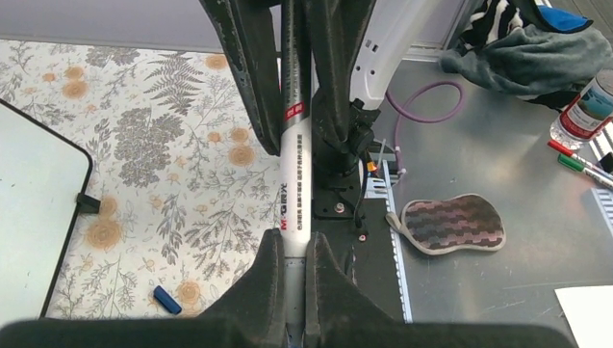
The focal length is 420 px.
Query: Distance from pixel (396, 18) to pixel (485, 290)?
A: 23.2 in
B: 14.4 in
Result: B
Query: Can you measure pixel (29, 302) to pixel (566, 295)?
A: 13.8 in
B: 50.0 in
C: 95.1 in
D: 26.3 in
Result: D
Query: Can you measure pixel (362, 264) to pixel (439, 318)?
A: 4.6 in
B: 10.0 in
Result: A
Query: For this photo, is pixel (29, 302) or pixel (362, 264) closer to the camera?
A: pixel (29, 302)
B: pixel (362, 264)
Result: A
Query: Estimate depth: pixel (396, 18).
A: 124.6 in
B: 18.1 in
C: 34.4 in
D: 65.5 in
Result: B
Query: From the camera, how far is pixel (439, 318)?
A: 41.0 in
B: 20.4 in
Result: B
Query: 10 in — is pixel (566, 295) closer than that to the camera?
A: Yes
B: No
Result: B
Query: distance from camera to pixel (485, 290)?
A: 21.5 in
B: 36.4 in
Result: A
